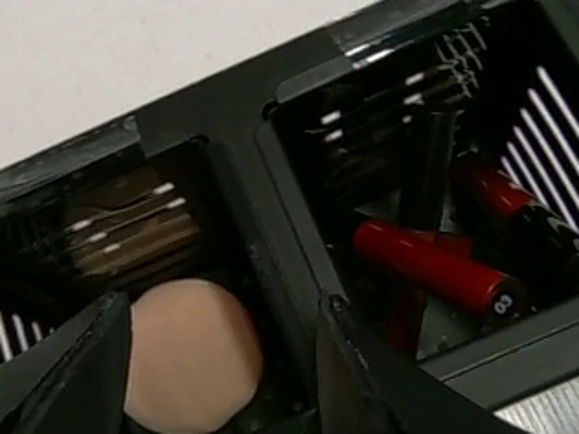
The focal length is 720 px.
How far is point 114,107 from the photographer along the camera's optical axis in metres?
0.343

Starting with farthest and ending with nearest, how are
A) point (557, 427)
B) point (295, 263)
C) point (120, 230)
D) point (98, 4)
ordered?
point (98, 4)
point (557, 427)
point (120, 230)
point (295, 263)

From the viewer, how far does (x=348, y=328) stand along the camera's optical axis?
0.402 ft

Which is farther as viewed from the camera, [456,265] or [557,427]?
[557,427]

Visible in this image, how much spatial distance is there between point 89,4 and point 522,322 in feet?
0.934

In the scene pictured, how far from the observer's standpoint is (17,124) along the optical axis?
347 mm

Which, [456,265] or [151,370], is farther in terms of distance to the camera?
[151,370]

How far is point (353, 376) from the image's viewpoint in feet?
0.330

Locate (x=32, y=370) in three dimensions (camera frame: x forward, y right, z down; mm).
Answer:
(98, -36, 21)

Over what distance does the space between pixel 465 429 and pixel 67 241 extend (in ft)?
0.515

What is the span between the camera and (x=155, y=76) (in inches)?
13.60

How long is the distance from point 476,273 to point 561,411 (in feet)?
0.433

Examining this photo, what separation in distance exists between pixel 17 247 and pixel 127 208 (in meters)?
0.033

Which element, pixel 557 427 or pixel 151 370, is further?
pixel 557 427

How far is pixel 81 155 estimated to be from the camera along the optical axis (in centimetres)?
19.0

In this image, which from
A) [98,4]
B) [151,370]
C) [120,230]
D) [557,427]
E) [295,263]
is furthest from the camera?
[98,4]

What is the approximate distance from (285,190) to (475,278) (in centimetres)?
5.1

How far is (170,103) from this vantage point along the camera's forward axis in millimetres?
192

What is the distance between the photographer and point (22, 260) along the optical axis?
0.685ft

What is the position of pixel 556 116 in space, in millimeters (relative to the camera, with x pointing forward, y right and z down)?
(203, 74, -28)

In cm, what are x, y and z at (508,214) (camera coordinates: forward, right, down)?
(22.1, 6.6, -0.1)

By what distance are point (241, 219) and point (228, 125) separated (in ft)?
0.085

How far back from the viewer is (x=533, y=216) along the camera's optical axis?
0.691ft
